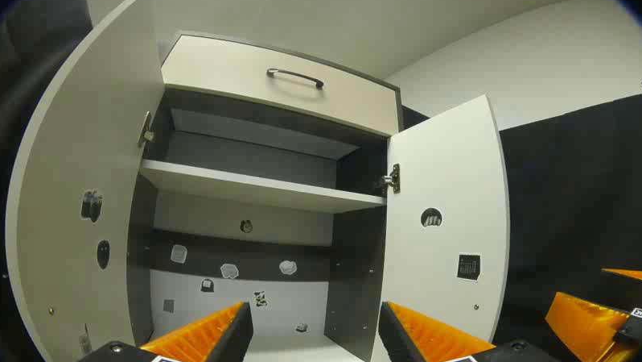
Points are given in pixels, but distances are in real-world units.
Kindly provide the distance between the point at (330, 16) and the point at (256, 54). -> About 165.5 cm.
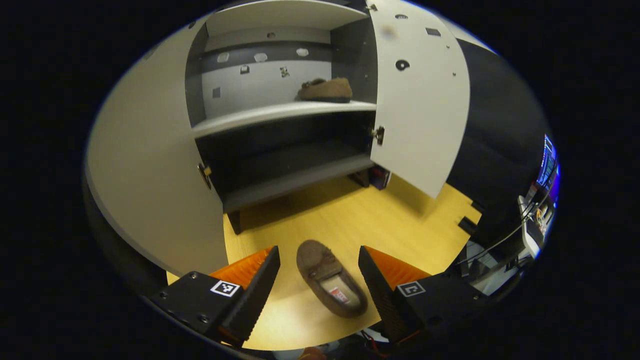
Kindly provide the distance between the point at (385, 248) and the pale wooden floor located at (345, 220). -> About 15.1 cm.
